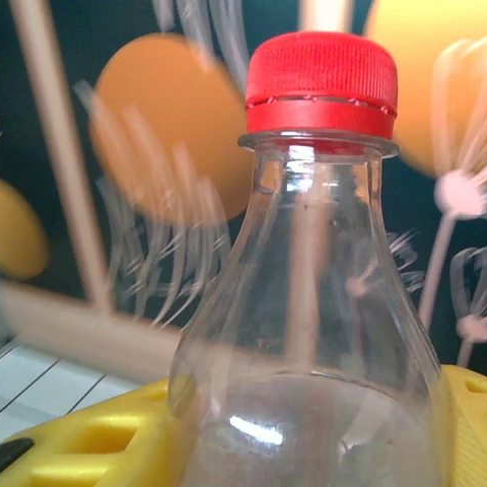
Need to know how long the red cap is before moving on.
=> 2.9 cm.
Width of the red cap please.
=> 1.6 cm.
Give me the range from the camera to the red-capped bottle.
=> 6.6 cm.
Give me the depth of the red cap.
=> 7.1 cm.
